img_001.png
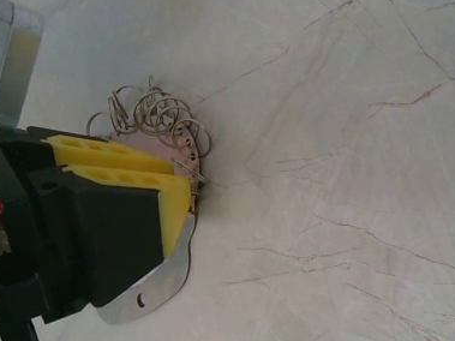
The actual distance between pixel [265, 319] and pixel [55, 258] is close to 98 mm.
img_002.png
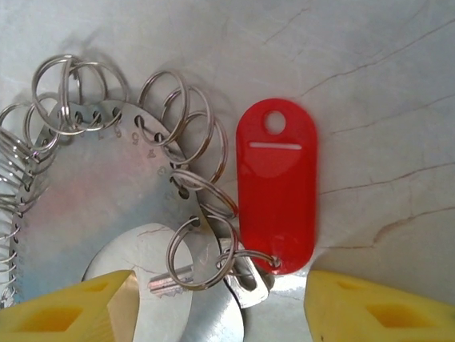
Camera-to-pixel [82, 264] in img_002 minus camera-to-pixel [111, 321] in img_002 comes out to 72 mm.
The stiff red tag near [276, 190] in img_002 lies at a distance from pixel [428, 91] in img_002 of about 40 mm.
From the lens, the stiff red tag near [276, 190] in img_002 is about 83 mm away.
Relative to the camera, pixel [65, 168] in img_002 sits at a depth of 128 mm.
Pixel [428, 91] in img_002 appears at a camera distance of 65 mm.
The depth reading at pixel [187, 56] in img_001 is 274 mm.
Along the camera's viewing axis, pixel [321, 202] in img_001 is 201 mm out.
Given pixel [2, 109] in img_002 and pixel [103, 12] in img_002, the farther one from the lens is pixel [2, 109] in img_002.
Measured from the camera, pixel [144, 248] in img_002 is 120 mm away.
